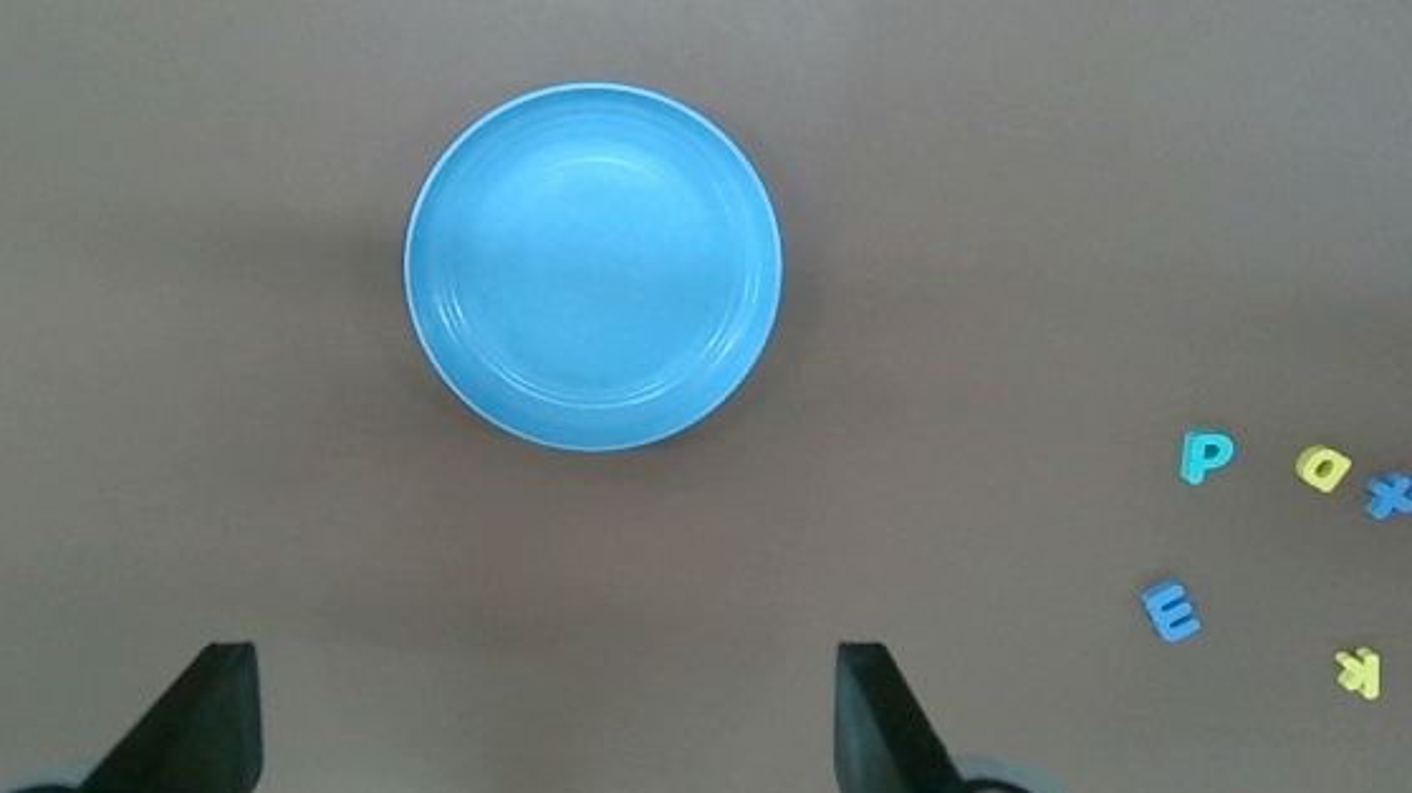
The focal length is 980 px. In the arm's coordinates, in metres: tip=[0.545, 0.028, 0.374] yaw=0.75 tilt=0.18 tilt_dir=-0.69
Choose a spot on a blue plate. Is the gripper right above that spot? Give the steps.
Blue plate: pixel (594, 251)
Where the gripper would land: (575, 227)
Gap right in the image: about 0.010 m
Gap up in the image: about -0.013 m
Image right, in the arm's axes = (cos(yaw), sin(yaw)) = (cos(0.75), sin(0.75)) = (0.732, 0.682)
Image up, in the arm's axes = (-sin(yaw), cos(yaw)) = (-0.682, 0.732)
Move = gap right * image right + gap up * image up = 0.010 * (0.732, 0.682) + (-0.013) * (-0.682, 0.732) = (0.016, -0.003) m
Goal = tip + move = (0.545, 0.028) + (0.016, -0.003) = (0.561, 0.025) m
Length of the move = sqrt(0.016^2 + (-0.003)^2) = 0.016 m
Lined up (within 0.02 m)? 0.016 < 0.02, so yes
